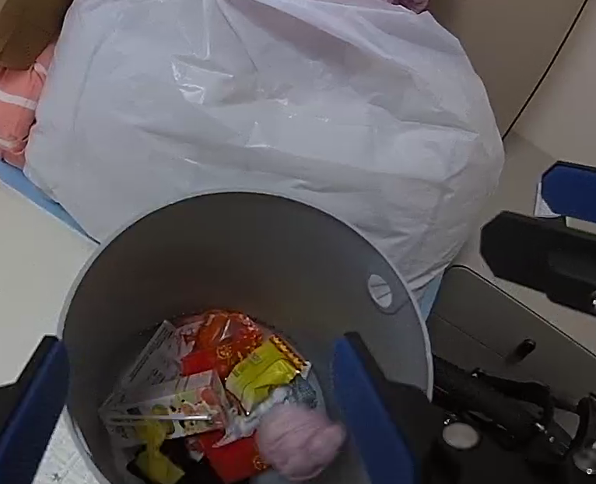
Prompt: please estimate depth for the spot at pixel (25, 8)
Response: 16.1 inches.

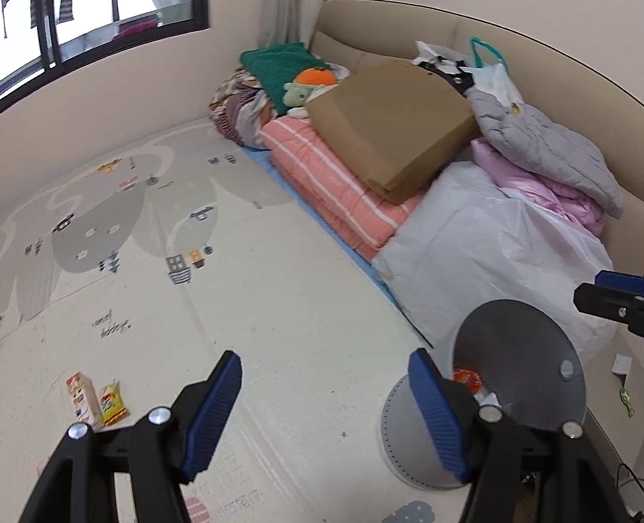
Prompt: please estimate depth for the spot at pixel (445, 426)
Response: 3.0 inches.

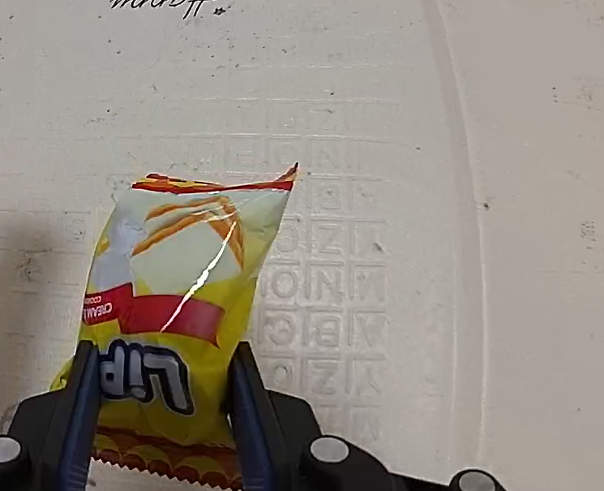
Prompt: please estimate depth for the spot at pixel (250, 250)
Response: 4.4 inches.

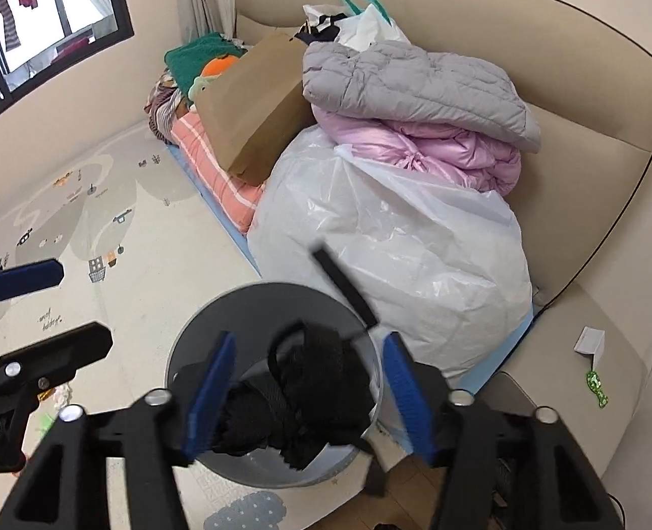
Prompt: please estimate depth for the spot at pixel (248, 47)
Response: 42.9 inches.

